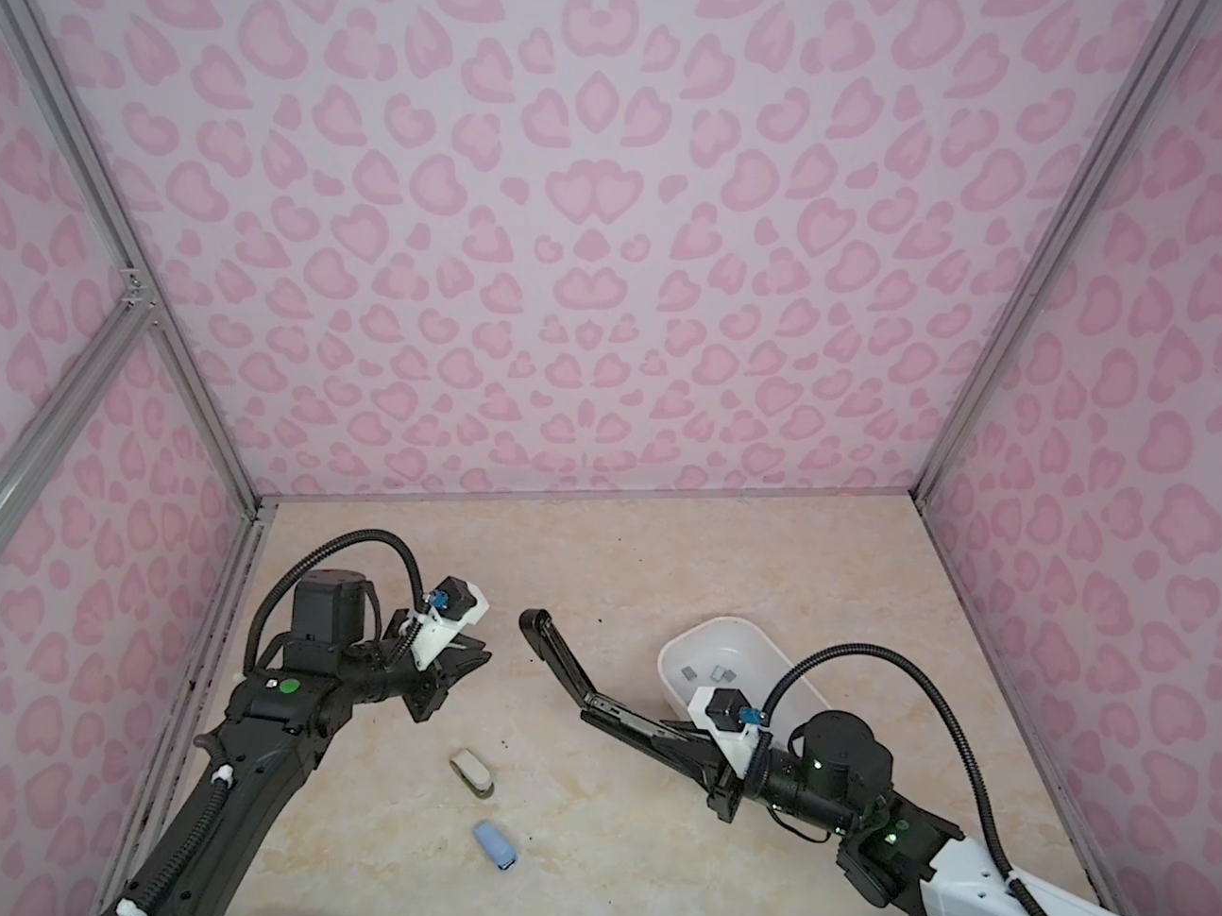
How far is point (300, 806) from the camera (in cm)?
88.6
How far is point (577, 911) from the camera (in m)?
0.814
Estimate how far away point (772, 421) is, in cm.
115.5
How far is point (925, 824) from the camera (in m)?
0.609
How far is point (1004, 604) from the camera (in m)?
1.075
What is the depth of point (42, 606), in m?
0.795
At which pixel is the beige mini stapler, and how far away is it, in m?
(465, 763), 0.896 m
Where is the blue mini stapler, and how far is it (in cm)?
(501, 853), 82.1 cm
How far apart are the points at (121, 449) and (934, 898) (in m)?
1.040
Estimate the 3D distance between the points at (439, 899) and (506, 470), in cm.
68.7
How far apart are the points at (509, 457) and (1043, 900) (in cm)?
91.3
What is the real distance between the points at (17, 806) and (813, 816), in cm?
82.0
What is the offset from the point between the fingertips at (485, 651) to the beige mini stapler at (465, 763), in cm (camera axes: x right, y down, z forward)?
-3.7, 15.8, 12.0
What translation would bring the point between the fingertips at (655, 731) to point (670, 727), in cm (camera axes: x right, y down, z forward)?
1.4, -0.6, -1.0
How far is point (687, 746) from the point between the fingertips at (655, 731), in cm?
5.3
